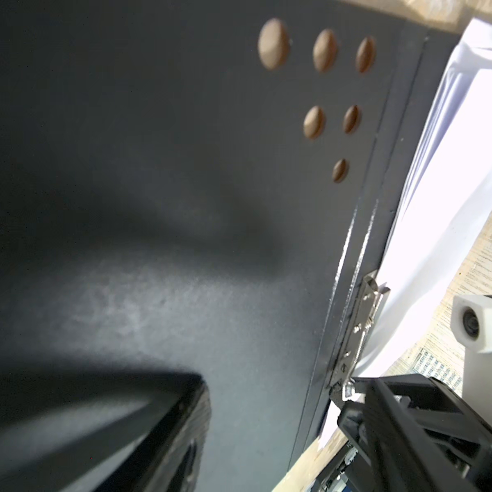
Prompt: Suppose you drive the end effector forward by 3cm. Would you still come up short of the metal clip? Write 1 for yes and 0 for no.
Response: 1

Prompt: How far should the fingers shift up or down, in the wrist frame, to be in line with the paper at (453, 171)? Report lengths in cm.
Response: up: 4.7

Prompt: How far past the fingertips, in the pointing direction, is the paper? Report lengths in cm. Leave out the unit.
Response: 10.0

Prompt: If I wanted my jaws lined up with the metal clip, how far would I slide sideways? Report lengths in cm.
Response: right: 5.5

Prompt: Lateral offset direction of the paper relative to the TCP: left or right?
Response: right

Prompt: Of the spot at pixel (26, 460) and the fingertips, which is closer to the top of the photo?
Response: the fingertips

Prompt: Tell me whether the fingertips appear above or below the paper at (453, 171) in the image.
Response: below

